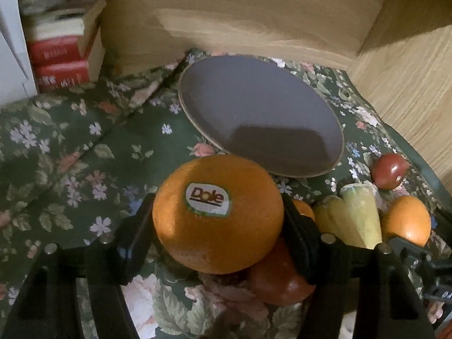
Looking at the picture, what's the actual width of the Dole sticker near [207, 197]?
0.019 m.
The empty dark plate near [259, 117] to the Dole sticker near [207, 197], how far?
0.151 m.
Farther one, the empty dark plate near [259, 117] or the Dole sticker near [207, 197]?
The empty dark plate.
